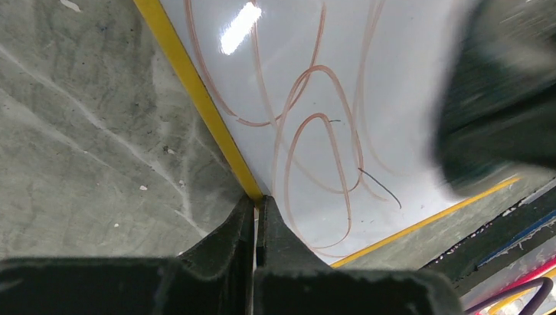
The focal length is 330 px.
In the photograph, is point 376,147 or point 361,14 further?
point 376,147

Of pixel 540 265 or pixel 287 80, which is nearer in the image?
pixel 287 80

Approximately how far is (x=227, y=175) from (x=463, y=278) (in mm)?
291

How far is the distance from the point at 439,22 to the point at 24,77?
134 millimetres

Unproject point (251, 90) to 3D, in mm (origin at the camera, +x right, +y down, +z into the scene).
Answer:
(-9, -23, 113)

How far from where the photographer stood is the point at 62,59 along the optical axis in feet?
0.292

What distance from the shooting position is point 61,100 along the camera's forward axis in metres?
0.096

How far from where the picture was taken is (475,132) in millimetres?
155

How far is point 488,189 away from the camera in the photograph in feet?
0.724

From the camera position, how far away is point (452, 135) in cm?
16.4

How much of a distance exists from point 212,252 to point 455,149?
14.3cm

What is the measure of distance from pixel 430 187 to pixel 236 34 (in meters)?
0.148

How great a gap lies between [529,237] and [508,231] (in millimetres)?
32

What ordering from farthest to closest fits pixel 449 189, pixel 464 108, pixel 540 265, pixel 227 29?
pixel 540 265
pixel 449 189
pixel 464 108
pixel 227 29

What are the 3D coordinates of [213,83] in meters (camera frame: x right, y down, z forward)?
(-0.021, -0.024, 0.107)

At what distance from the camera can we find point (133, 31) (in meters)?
0.091

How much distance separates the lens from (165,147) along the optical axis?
0.388 feet

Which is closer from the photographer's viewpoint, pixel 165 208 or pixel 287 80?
pixel 287 80

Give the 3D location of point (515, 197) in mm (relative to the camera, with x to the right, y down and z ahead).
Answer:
(179, 30, 249)

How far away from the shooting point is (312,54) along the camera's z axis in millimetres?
112

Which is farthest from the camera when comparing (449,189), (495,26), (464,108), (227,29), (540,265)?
(540,265)

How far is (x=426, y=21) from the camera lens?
11.8 cm
